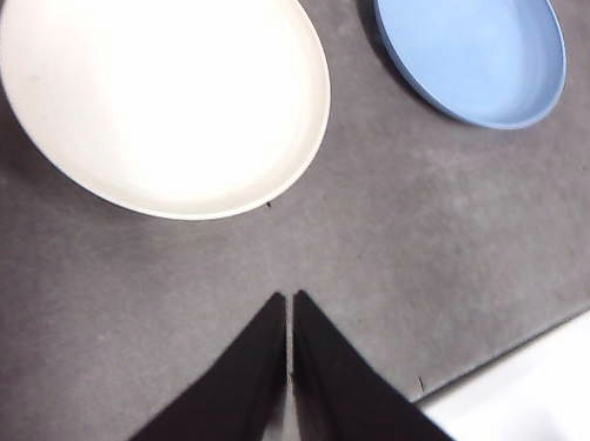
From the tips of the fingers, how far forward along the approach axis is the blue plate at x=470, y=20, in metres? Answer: 0.400 metres.
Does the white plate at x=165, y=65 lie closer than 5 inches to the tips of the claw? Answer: No.
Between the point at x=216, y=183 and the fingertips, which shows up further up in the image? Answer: The point at x=216, y=183.
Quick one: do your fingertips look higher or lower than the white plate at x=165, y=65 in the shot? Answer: Lower.
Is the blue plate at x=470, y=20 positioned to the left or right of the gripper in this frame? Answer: Right.
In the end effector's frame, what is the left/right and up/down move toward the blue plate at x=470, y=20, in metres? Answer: Right by 0.162 metres, up by 0.036 metres.
